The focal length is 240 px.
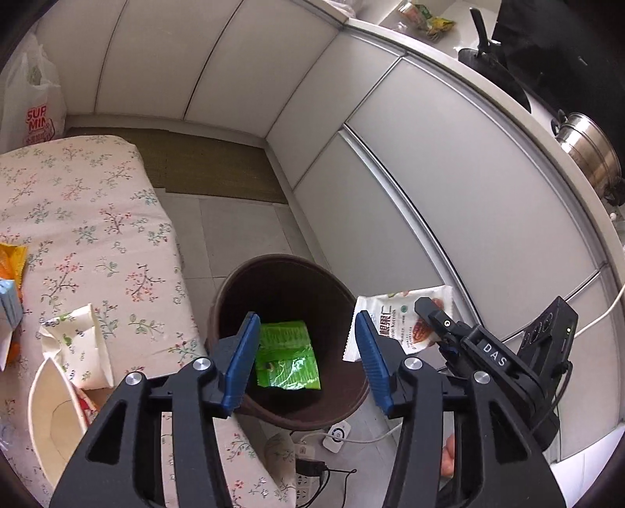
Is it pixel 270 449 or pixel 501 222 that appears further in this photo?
pixel 501 222

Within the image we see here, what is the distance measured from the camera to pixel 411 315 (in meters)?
0.20

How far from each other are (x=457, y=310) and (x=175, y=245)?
21.38 inches

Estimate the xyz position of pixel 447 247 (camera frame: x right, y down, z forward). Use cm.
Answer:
(30.1, -2.3, 45.7)

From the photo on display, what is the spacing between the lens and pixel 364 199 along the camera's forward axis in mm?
629

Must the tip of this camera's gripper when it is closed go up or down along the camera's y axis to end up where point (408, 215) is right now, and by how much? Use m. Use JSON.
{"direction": "up", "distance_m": 0.137}

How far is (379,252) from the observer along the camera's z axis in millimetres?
597

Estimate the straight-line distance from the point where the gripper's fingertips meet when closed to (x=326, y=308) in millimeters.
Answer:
307

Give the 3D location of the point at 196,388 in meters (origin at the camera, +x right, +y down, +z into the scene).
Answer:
(-0.034, 0.040, 0.061)

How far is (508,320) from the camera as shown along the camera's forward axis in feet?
1.14

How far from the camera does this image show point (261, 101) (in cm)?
84.9

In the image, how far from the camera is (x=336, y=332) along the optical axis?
0.42m

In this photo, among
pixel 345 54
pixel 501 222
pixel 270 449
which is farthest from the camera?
pixel 345 54

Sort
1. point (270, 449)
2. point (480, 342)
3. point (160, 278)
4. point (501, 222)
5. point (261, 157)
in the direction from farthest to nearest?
point (261, 157) > point (501, 222) > point (270, 449) > point (160, 278) > point (480, 342)

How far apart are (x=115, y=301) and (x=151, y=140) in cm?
82.7

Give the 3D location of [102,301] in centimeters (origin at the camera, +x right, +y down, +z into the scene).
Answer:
(-24.4, 5.1, 20.6)

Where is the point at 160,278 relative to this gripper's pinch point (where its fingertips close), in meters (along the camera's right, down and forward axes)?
(-0.191, -0.009, 0.139)

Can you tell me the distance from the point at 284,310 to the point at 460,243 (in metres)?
0.40

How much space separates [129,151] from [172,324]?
1.191ft

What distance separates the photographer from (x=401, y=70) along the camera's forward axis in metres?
0.49

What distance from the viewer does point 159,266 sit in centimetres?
27.9

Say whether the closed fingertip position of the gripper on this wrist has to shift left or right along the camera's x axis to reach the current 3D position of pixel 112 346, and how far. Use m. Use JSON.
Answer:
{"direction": "left", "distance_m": 0.217}

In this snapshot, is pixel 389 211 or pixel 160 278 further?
pixel 389 211

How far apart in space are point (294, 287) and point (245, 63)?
846mm

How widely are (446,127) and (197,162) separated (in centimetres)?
84.0

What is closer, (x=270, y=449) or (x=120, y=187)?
(x=120, y=187)

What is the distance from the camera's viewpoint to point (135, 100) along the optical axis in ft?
1.90
